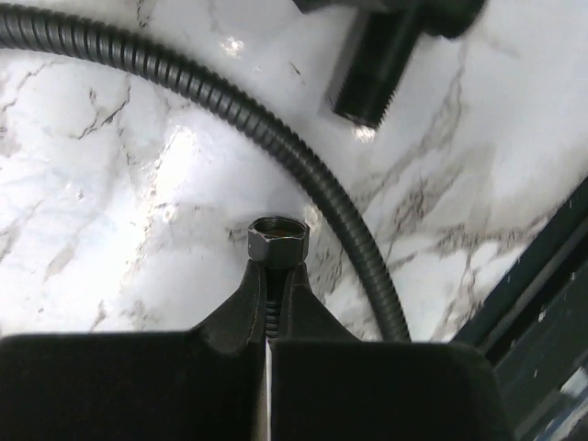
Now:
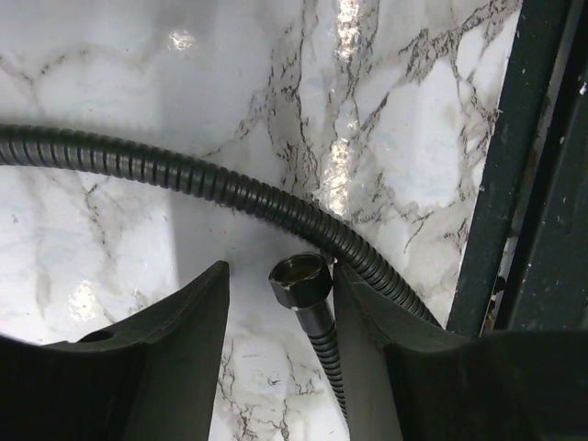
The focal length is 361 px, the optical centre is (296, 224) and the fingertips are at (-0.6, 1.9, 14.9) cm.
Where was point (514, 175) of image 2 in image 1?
[471, 346]
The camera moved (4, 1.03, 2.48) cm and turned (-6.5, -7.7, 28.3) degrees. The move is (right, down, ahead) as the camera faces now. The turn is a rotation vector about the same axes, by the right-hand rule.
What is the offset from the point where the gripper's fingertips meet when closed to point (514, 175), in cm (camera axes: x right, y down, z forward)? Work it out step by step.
Match in image 1: (471, 346)
Lens distortion: small
With the camera's turn undone = (471, 346) rotated by (6.5, 7.7, -28.3) degrees = (561, 197)
Shift in x = 561 - 514 = 47 px
Pixels from centre = 561 - 296 = 265 px
Depth = (focal length * move right - pixels from centre * move ahead) / shift = (361 * 4 - 265 * 2.48) / 47 = (1444 - 657.2) / 47 = 786.8 / 47 = 16.7 cm
Right of the camera = (x - centre x) * depth / focal length = (514 - 296) * 16.7 / 361 = 10.1 cm
Down from the camera = (y - centre y) * depth / focal length = (175 - 224) * 16.7 / 361 = -2.3 cm
Offset = (right, down, depth) - fingertips = (10.1, -2.3, 16.7) - (-0.6, 1.9, 14.9) = (10.7, -4.2, 1.8) cm
Would closing now pinch that exact spot? no
